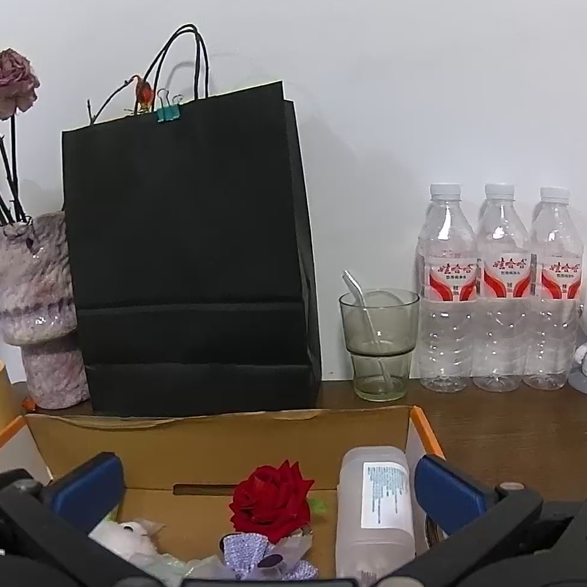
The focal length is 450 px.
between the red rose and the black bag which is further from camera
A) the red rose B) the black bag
B

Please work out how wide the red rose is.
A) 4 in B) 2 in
B

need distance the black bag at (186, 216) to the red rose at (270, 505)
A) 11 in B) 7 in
A

